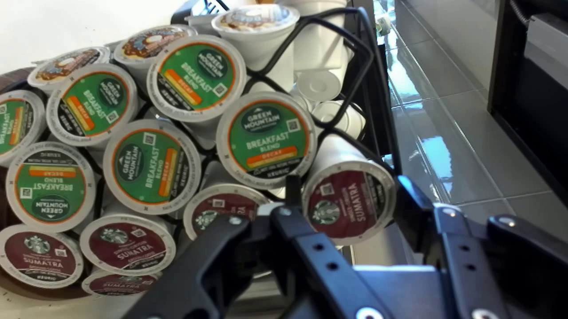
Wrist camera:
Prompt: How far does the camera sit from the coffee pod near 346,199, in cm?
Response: Approximately 16.5 cm.

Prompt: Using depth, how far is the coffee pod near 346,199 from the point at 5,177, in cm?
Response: Approximately 19.2 cm.

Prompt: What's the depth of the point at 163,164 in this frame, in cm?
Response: Approximately 16.9 cm.

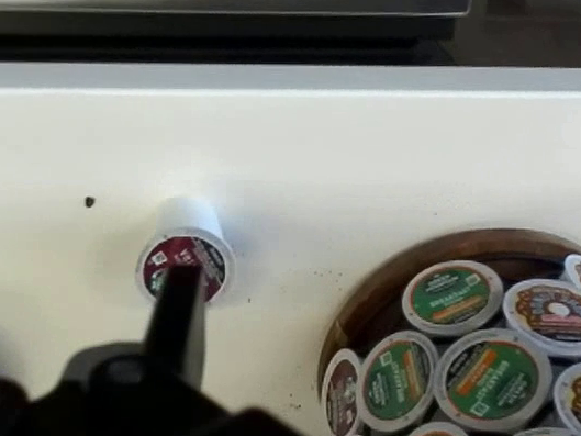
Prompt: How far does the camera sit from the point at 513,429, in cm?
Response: Approximately 33.0 cm.

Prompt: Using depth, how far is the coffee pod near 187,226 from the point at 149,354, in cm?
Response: Approximately 26.0 cm.

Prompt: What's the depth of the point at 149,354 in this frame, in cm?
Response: Approximately 12.2 cm.

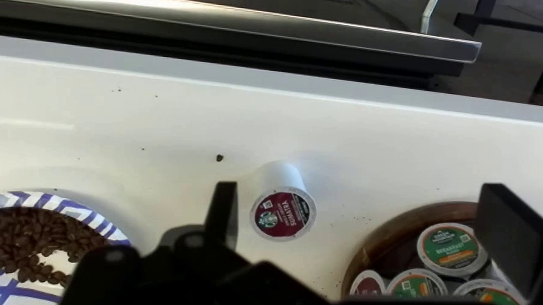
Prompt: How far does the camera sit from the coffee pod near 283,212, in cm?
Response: Approximately 32.0 cm.

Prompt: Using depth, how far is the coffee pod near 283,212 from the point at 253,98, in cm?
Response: Approximately 8.6 cm.

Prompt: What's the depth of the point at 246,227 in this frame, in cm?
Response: Approximately 38.1 cm.

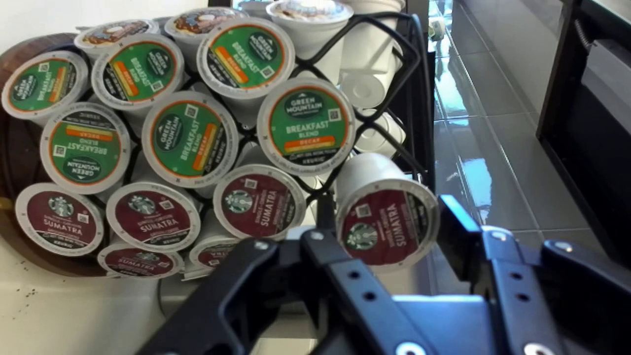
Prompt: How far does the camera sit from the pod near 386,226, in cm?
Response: Approximately 16.6 cm.

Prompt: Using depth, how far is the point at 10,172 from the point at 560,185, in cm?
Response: Approximately 87.8 cm.

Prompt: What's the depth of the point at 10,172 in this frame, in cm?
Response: Approximately 21.4 cm.

